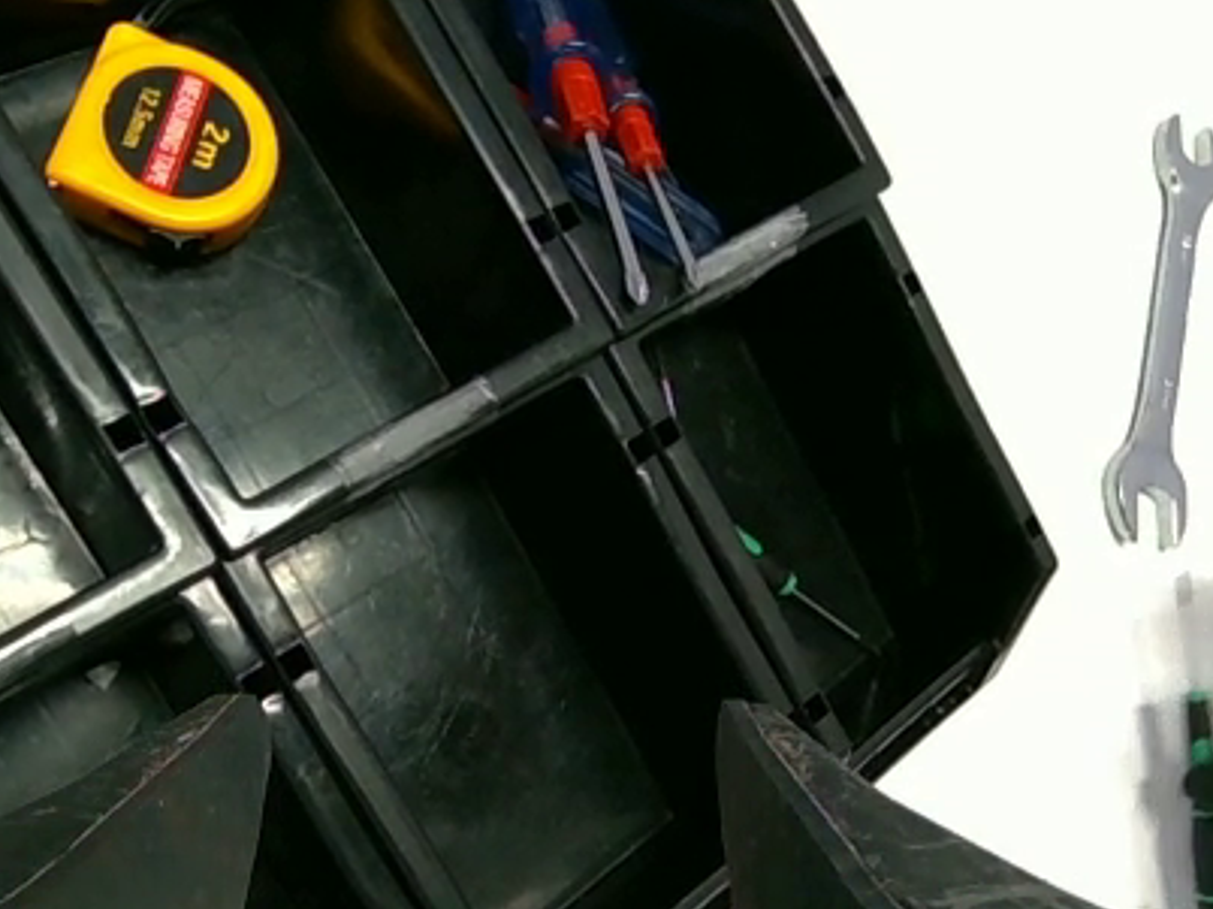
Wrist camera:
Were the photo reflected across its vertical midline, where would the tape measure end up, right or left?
right
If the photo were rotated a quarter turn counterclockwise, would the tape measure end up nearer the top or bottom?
bottom
